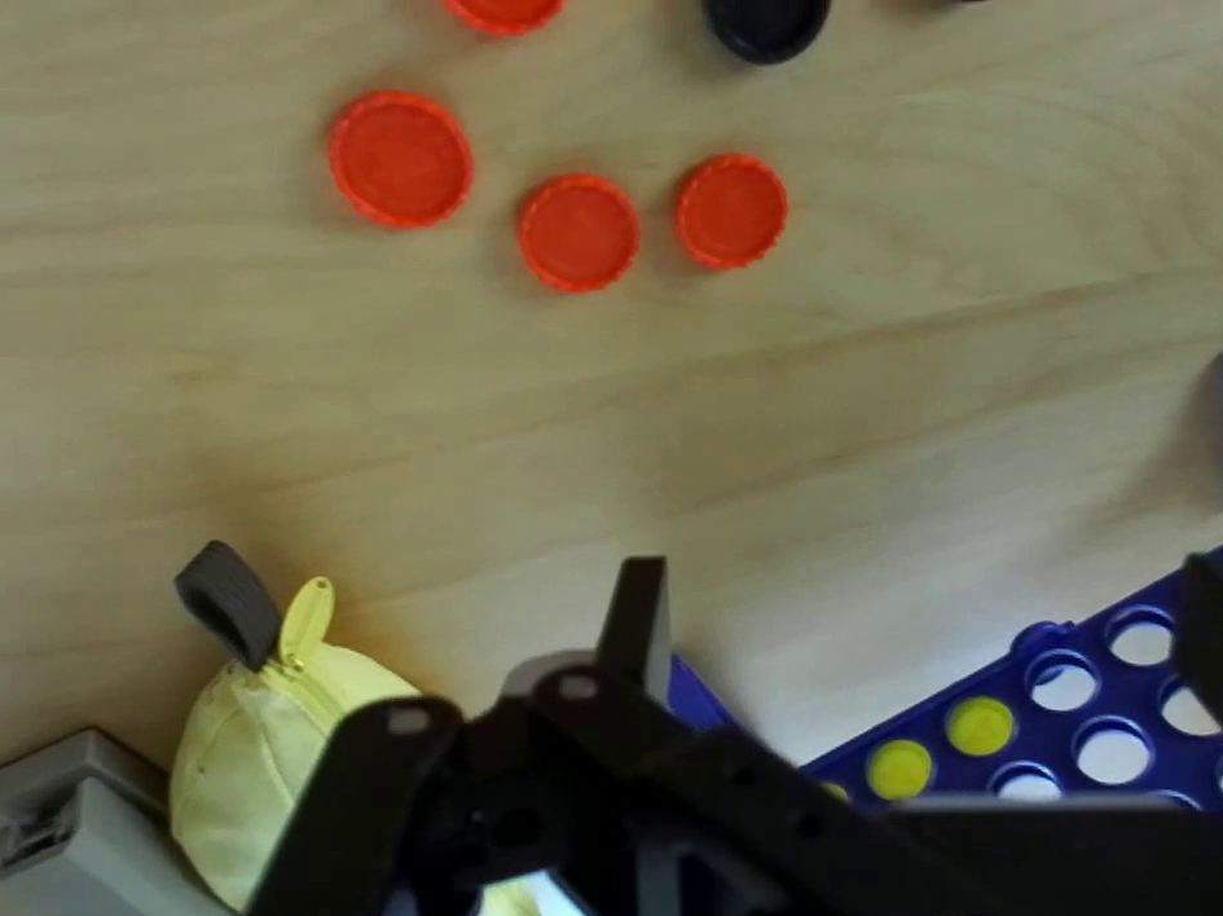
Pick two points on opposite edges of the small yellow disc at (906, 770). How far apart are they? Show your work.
Actual size ≈ 2.4 cm
Opposite edges: (867, 770), (932, 770)
Size in the image = 932 − 867 = 65 px
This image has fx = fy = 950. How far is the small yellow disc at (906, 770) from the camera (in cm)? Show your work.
Distance from the camera = focal length × actual size ÷ size in the image = 950 × 2.4 ÷ 65 = 35.1 cm
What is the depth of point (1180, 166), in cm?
30.4
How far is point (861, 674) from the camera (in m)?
0.427
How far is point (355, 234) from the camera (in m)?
0.239
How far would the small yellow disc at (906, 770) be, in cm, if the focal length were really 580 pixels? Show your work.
Distance from the camera = focal length × actual size ÷ size in the image = 580 × 2.4 ÷ 65 = 21.4 cm
